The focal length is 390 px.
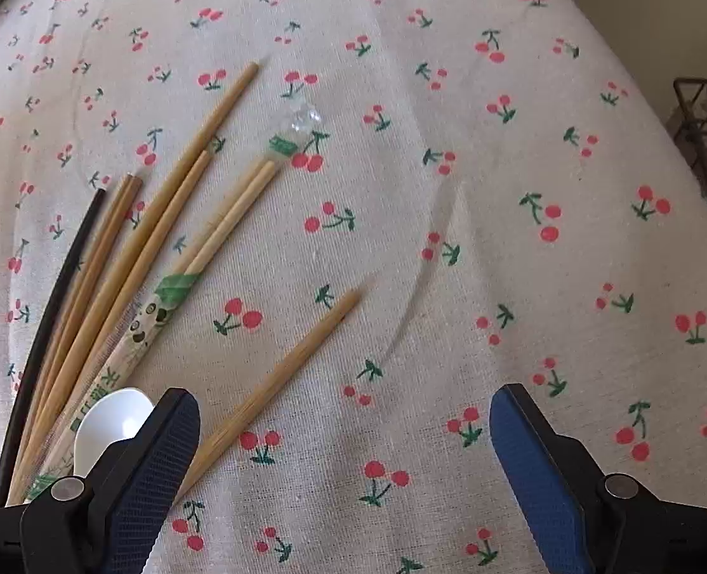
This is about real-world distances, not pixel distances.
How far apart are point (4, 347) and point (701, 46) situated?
34.43 inches

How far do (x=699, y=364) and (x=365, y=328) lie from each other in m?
0.116

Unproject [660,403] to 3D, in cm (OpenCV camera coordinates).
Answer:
(9.9, 3.9, 12.5)

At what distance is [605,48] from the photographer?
0.164m

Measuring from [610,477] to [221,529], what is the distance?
125 mm

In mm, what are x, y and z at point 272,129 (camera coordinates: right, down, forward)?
(-32, -62, 177)

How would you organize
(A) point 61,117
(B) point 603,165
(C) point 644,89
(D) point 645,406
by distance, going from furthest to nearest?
(C) point 644,89 > (A) point 61,117 > (B) point 603,165 > (D) point 645,406

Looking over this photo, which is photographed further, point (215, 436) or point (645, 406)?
point (215, 436)

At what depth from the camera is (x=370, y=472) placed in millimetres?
141

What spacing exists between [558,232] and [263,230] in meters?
0.104

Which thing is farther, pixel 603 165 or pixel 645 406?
pixel 603 165

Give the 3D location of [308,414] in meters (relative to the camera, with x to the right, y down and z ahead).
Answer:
(-0.015, 0.042, 0.149)

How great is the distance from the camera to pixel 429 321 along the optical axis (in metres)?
0.150

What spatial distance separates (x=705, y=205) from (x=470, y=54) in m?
0.113

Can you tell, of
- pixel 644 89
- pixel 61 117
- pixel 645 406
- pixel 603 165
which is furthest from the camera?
pixel 644 89

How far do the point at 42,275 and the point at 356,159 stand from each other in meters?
0.150

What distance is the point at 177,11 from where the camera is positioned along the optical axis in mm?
206

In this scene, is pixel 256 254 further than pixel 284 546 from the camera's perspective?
Yes

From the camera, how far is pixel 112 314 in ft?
0.541

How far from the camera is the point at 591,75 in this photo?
0.159 meters

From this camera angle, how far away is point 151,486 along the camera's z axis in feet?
0.282

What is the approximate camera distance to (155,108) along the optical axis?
0.629ft

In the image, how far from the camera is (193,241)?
17.0cm
